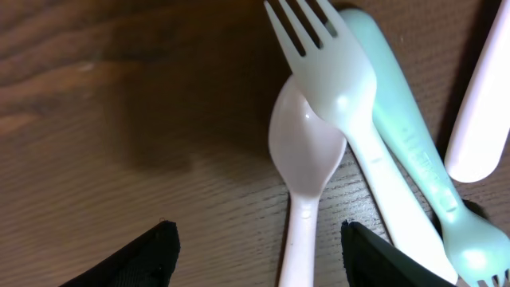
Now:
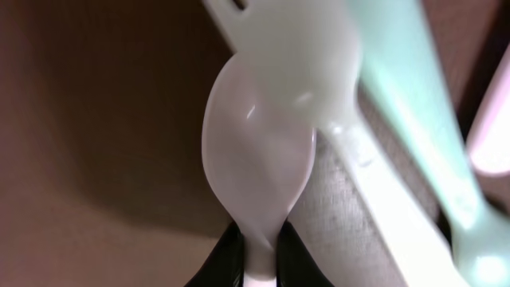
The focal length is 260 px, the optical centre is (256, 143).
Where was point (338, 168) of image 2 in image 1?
[357, 177]
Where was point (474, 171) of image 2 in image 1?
[453, 182]
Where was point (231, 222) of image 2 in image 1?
on the gripper
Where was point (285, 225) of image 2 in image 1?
on the gripper
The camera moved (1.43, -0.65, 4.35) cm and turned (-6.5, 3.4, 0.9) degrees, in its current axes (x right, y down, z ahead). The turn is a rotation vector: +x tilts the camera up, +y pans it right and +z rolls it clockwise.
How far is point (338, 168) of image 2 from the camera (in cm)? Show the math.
In image 1: (357, 177)
Lens distortion: small
Without the rotation = (357, 177) rotated by (6.5, -3.4, -0.9) degrees = (339, 145)
Disparity in y = 145 − 168 = -23 px
Pixels from centre = 145 − 143 = 2 px
Depth = (focal length × move down − pixels from centre × move ahead) ÷ disparity = (260 × (-0.65) − 2 × 4.35) ÷ (-23) = (-169 − 8.7) ÷ (-23) = -177.7 ÷ (-23) = 7.7 cm
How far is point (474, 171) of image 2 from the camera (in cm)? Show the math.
In image 1: (453, 182)
Lens distortion: small
Without the rotation = (453, 182) rotated by (6.5, -3.4, -0.9) degrees = (428, 148)
Disparity in x = 428 − 474 = -46 px
Pixels from centre = 428 − 256 = 172 px
Depth = (focal length × move right − pixels from centre × move ahead) ÷ disparity = (260 × 1.43 − 172 × 4.35) ÷ (-46) = (371.8 − 748.2) ÷ (-46) = -376.4 ÷ (-46) = 8.2 cm
